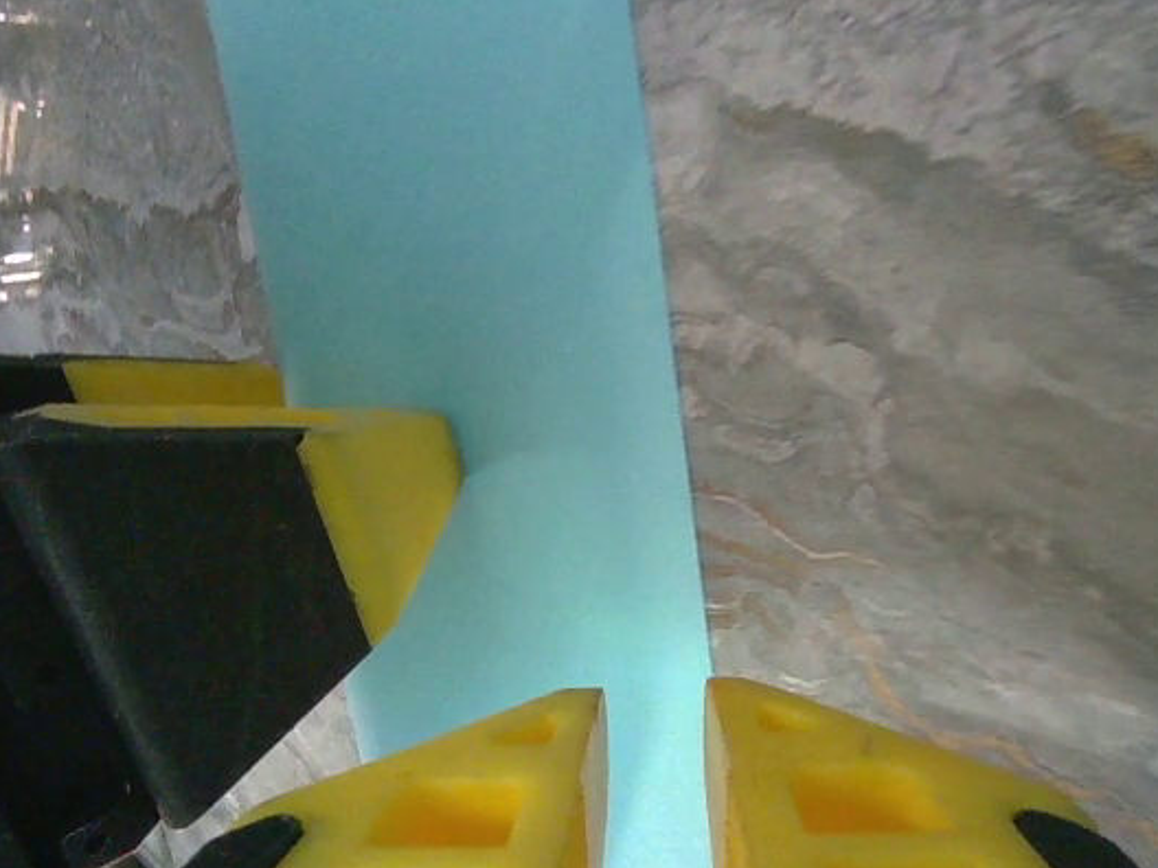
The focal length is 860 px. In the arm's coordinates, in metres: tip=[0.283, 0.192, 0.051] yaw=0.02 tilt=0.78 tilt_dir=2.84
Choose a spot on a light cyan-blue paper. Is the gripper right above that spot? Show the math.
Light cyan-blue paper: at (437, 112)
Where the gripper would land: (835, 608)
Gap right in the image ≈ -0.081 m
Gap up in the image ≈ 0.073 m
Image right, in the arm's axes = (cos(yaw), sin(yaw)) = (cos(0.02), sin(0.02)) = (1.000, 0.020)
Image up, in the arm's axes = (-sin(yaw), cos(yaw)) = (-0.020, 1.000)
Move = gap right × image right + gap up × image up = -0.081 × (1.000, 0.020) + 0.073 × (-0.020, 1.000) = (-0.082, 0.071) m
Goal = tip + move = (0.283, 0.192) + (-0.082, 0.071) = (0.201, 0.263) m
Length of the move = √((-0.082)² + 0.071²) = 0.108 m
Lined up (within 0.02 m)? 0.108 ≥ 0.02, so no
